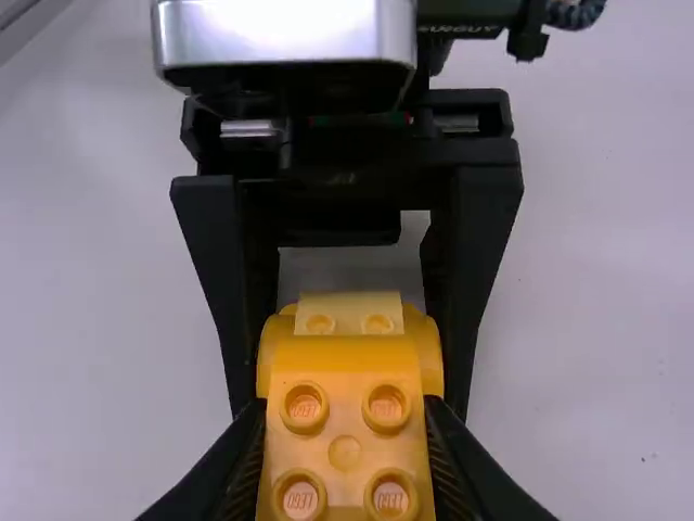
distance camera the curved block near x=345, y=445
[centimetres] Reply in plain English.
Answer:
In this image, the depth of the curved block near x=345, y=445 is roughly 8.5 cm.
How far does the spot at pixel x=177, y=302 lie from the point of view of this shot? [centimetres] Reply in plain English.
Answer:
The spot at pixel x=177, y=302 lies at roughly 17.9 cm from the camera.
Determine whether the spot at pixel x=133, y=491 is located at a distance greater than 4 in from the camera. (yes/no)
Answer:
yes
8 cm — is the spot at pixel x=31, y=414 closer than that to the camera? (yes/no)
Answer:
no
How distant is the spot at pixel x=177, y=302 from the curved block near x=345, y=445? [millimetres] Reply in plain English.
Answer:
The distance separating the curved block near x=345, y=445 and the spot at pixel x=177, y=302 is roughly 120 mm.
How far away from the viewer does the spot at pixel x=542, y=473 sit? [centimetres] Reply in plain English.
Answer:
Looking through the camera, the spot at pixel x=542, y=473 is about 13.3 cm away.
